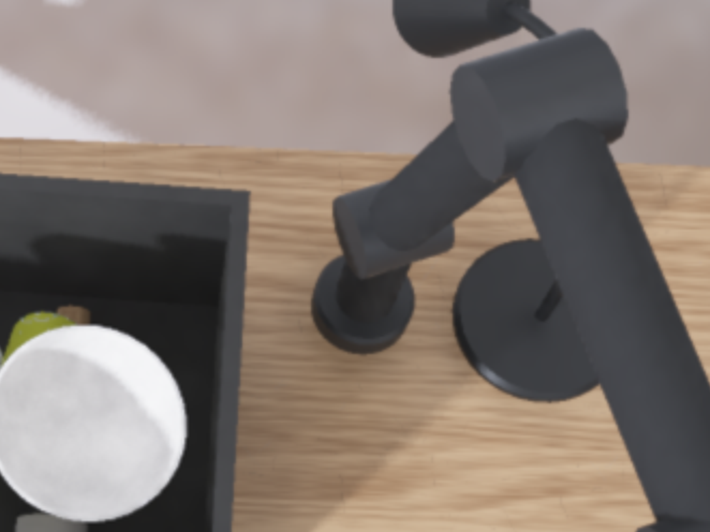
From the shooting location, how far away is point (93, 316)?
4.307ft

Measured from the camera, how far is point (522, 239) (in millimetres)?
1393

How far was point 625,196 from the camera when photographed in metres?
0.835

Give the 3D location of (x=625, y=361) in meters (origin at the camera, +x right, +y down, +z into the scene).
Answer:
(0.143, 0.051, 0.809)

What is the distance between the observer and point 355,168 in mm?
1414

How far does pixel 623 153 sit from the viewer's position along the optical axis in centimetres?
194.2

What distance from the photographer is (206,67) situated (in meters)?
1.718

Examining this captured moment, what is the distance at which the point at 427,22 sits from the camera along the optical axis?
116.9 centimetres

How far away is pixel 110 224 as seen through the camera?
1.171 m

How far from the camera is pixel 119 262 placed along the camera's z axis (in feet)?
4.081
